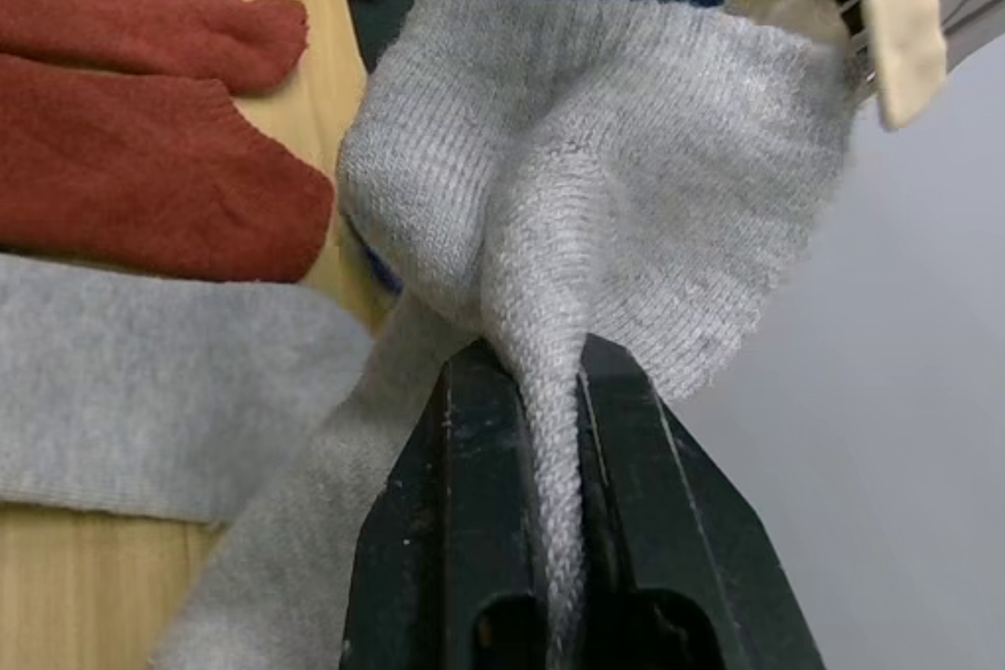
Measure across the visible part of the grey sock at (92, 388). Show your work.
Real size ~ 7.3 cm
Opposite edges: (81, 507), (104, 272)
Size in pixels = sqrt((104 - 81)**2 + (507 - 272)**2) = 236 px
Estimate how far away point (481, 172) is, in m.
0.105
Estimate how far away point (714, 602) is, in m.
0.058
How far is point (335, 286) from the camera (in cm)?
30.2
